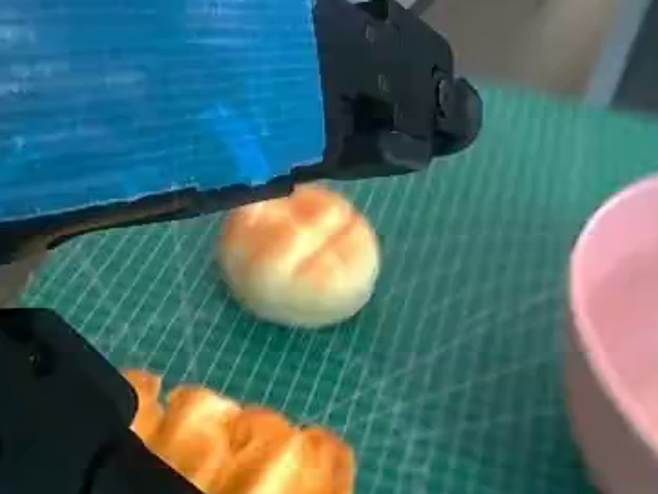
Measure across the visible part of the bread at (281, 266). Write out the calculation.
Real size ≈ 7.4 cm
Opposite edges: (228, 285), (375, 235)
Apparent size = sqrt((375 - 228)^2 + (285 - 235)^2) = 155 px
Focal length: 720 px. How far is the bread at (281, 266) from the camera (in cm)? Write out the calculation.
Depth = focal length * real size / apparent size = 720 * 7.4 / 155 = 34.4 cm
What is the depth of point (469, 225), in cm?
40.7
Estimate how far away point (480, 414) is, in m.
0.322
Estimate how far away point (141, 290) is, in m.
0.360
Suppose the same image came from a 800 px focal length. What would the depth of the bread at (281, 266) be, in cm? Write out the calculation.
Depth = focal length * real size / apparent size = 800 * 7.4 / 155 = 38.2 cm
